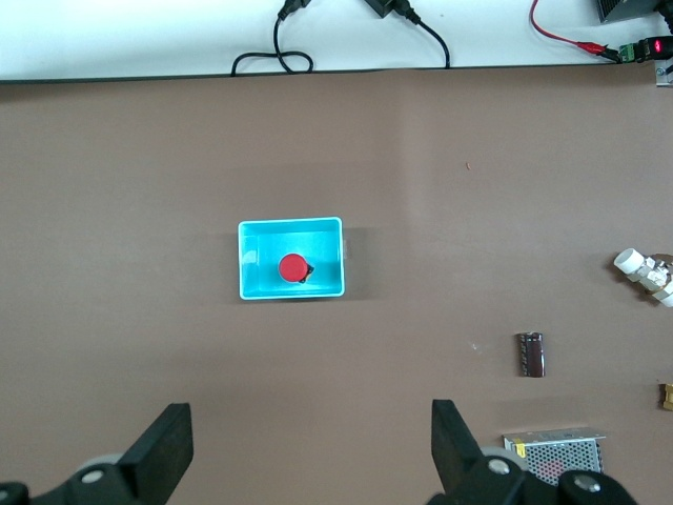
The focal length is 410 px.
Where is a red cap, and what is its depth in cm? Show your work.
Position in the image: (292, 267)
Endpoints: (279, 267), (308, 267)
Size in the image = 308 - 279 = 29 px
True size ≈ 4.0 cm
Depth = focal length · true size / size in the image = 410 · 4.0 / 29 = 56.6 cm
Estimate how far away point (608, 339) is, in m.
0.598
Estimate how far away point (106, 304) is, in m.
0.637
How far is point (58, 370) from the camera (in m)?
0.633
